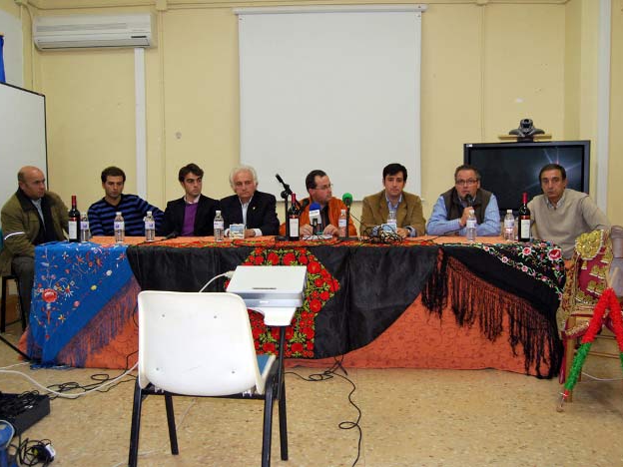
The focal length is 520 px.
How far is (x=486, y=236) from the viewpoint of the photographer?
123 inches

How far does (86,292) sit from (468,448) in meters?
2.02

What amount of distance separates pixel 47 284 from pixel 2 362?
2.06 ft

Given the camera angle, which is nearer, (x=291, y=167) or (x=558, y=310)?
(x=558, y=310)

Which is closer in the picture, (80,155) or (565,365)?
(565,365)

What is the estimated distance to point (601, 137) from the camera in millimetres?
4318

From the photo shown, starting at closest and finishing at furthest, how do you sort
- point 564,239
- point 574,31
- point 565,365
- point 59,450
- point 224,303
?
point 224,303 → point 59,450 → point 565,365 → point 564,239 → point 574,31

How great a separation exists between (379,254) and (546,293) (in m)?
0.84

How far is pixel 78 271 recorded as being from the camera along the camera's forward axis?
2.76 metres

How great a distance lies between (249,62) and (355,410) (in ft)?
11.0

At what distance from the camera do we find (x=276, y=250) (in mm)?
2695

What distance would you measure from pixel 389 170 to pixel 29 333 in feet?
7.73

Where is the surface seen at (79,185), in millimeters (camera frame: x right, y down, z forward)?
(-2157, -450, 4859)

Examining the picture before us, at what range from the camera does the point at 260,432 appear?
208 cm

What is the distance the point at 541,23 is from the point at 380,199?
8.02ft

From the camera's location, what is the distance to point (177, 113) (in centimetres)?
476

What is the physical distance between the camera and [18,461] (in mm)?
1850

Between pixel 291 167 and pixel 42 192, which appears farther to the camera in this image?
pixel 291 167

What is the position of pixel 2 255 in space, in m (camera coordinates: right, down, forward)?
(-2.13, 0.16, 3.60)

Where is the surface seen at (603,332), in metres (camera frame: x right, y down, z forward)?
(1.96, 0.67, 3.52)

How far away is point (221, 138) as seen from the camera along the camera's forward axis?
475 cm

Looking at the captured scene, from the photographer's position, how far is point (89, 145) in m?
4.83

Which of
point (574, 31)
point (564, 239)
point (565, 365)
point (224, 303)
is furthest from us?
point (574, 31)
